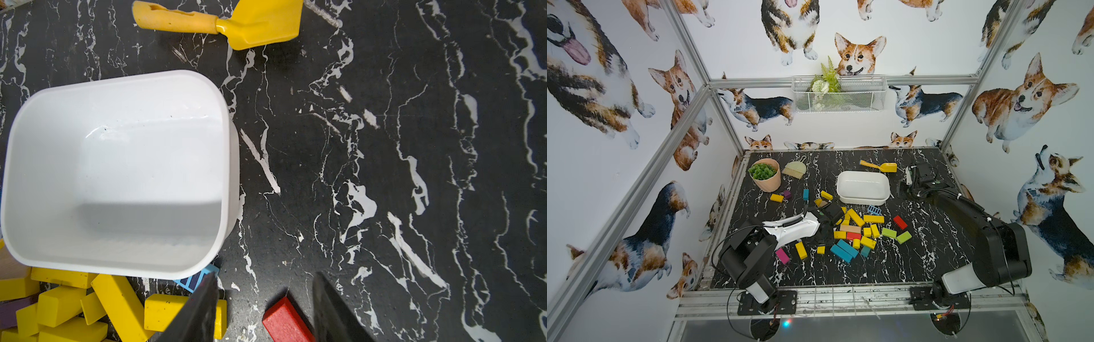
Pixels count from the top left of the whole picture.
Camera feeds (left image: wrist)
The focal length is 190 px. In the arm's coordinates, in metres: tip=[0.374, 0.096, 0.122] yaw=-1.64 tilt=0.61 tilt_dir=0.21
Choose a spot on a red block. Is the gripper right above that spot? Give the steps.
Red block: at (284, 323)
Where the gripper would land: (286, 238)
Error right in the picture ~ 0.000 m
Error up in the picture ~ -0.069 m
Picture right, in the arm's axes = (cos(yaw), sin(yaw)) = (cos(-1.64), sin(-1.64)) = (-0.069, -0.998)
Picture up, in the arm's axes = (-sin(yaw), cos(yaw)) = (0.998, -0.069)
Move = error right * picture right + error up * picture up = 0.000 * (-0.069, -0.998) + (-0.069) * (0.998, -0.069) = (-0.069, 0.005) m
Goal = tip + move = (0.374, 0.096) + (-0.069, 0.005) = (0.305, 0.101) m
Distance to move = sqrt((-0.069)**2 + 0.005**2) = 0.069 m
Lined up (within 0.02 m)? 0.069 >= 0.02, so no
